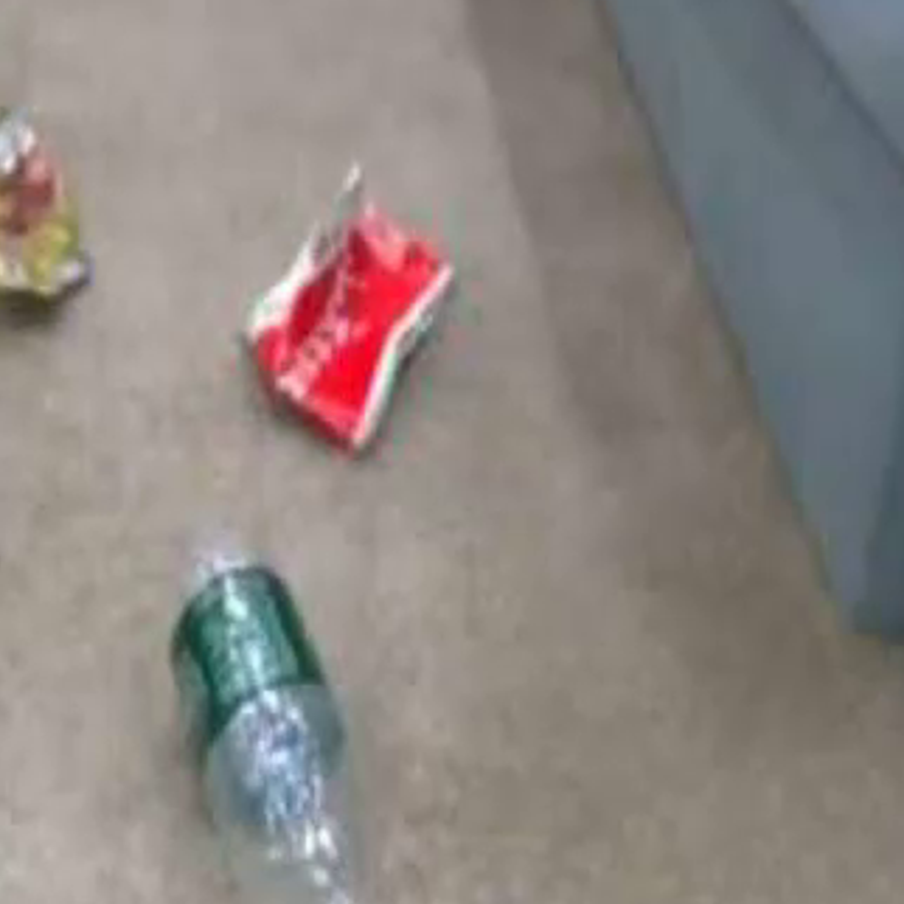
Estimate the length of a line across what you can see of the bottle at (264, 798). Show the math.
Physical span ≈ 5.3 cm
Opposite edges: (213, 815), (341, 775)
Span in the image = √((341 - 213)² + (815 - 775)²) = 134 px
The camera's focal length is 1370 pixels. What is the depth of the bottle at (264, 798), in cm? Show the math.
Distance = focal length · physical span / span in the image = 1370 · 5.3 / 134 = 54.2 cm
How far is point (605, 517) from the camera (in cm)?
73.4
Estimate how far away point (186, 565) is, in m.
0.688
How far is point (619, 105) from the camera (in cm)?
107.1
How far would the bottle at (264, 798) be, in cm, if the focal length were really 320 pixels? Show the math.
Distance = focal length · physical span / span in the image = 320 · 5.3 / 134 = 12.7 cm
